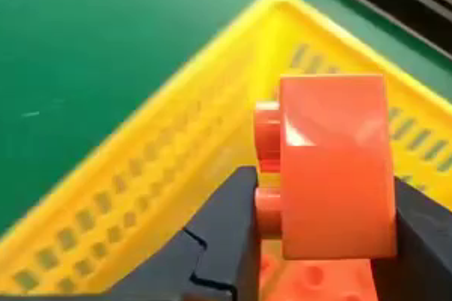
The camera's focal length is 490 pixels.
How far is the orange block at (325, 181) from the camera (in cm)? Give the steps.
Physical span ≈ 3.2 cm
Edge pixels: (323, 76), (327, 259)
Span in pixels = √((327 - 323)² + (259 - 76)²) = 183 px
Depth = focal length × physical span / span in pixels = 490 × 3.2 / 183 = 8.6 cm
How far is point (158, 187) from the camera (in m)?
0.167
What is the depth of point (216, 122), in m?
0.187
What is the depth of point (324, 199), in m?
0.083
